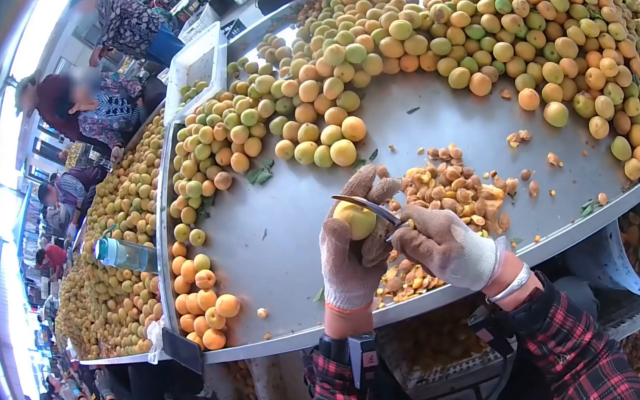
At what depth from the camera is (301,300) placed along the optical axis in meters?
0.478

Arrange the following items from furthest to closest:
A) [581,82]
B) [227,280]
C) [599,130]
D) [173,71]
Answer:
[173,71] > [227,280] > [581,82] > [599,130]

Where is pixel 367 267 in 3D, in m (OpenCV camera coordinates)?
(0.053, 0.077, 0.290)

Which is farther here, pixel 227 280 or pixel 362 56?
pixel 227 280

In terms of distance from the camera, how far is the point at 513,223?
0.344 metres

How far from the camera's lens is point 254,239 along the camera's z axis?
57.5 cm

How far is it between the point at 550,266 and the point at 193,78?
148.9 centimetres

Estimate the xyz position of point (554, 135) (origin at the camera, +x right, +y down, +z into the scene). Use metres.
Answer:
(0.432, -0.139, 0.346)

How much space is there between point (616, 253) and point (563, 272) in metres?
0.317

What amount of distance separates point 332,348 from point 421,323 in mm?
469

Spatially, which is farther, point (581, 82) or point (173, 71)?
point (173, 71)

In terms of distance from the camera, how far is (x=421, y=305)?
0.324 m

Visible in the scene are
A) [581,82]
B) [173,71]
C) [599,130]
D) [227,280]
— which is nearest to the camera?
[599,130]

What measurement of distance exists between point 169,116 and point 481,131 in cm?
101.1

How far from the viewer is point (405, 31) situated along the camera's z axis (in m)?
0.455

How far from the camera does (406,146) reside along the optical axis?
47.4 cm

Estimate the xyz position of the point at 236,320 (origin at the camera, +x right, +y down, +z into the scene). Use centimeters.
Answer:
(-20.3, 26.8, 54.6)

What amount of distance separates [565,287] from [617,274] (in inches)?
10.58

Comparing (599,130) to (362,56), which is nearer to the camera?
(599,130)

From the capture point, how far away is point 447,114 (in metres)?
0.468

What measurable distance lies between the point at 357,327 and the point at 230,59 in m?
1.057

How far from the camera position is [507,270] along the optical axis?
21.0 centimetres

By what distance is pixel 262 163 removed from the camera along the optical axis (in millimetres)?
630
